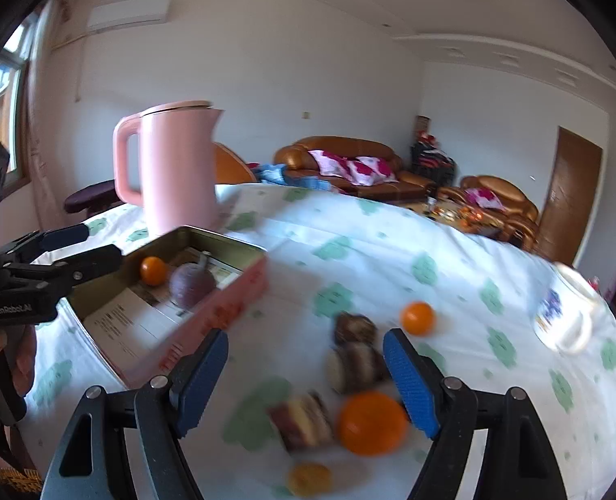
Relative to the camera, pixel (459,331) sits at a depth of 9 inches.
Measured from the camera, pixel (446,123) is 138 inches away.
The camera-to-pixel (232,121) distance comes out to 89 inches.
